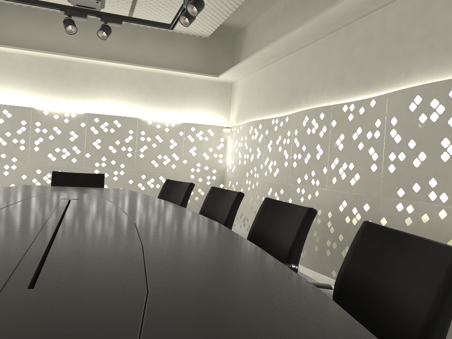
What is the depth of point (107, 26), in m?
3.235
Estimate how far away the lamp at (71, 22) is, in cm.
319.2
